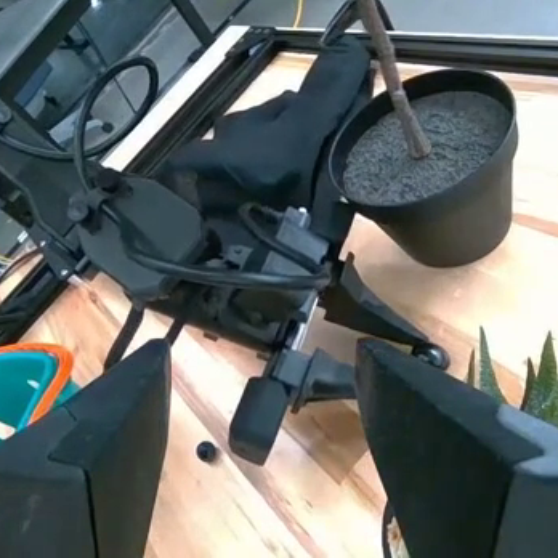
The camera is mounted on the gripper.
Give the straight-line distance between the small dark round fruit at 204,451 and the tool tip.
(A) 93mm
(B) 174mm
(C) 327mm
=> C
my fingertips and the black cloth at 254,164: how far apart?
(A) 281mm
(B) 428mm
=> B
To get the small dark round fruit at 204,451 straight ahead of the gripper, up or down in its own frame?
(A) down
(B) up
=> A
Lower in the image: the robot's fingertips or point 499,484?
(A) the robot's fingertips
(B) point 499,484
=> B
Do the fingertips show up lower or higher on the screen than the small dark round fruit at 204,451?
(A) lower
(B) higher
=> B
